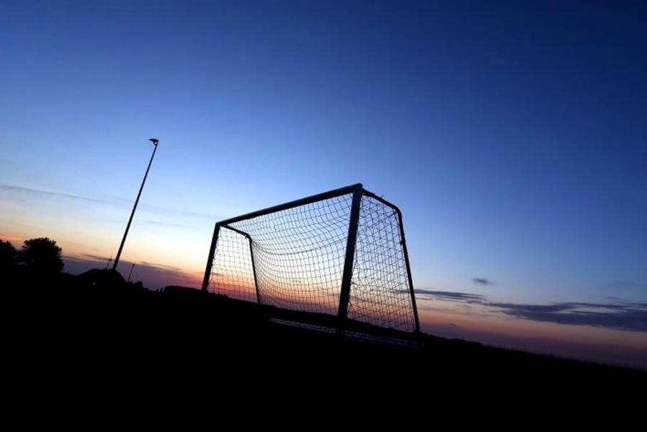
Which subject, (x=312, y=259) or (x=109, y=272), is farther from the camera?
(x=109, y=272)

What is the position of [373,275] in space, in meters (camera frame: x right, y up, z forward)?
(0.95, -1.11, 6.02)

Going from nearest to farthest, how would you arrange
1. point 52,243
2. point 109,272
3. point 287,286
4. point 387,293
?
point 387,293 < point 287,286 < point 109,272 < point 52,243

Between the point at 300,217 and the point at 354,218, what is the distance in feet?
7.54

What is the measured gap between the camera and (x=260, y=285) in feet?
31.9

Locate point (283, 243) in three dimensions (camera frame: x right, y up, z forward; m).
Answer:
(-0.98, -0.67, 8.01)

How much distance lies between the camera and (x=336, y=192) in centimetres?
576

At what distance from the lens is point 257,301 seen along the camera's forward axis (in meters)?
9.91

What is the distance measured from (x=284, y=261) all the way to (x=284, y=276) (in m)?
0.37

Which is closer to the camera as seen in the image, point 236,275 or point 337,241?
point 337,241

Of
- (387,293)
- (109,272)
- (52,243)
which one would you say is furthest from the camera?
(52,243)

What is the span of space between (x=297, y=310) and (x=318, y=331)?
3.05 meters

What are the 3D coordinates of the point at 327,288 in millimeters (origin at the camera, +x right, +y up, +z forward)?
(87, -1435, 6441)

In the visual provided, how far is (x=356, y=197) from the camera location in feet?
17.1

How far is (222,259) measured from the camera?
9.39 m

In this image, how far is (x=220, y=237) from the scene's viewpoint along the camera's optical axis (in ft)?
30.4

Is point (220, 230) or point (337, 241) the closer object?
point (337, 241)

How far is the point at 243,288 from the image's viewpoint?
920 cm

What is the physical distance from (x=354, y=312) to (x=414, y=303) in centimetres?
147

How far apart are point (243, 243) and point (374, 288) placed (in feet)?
16.3

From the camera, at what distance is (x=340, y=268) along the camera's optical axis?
6502mm

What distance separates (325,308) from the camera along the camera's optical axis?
6679 millimetres

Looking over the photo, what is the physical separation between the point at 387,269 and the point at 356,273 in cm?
134
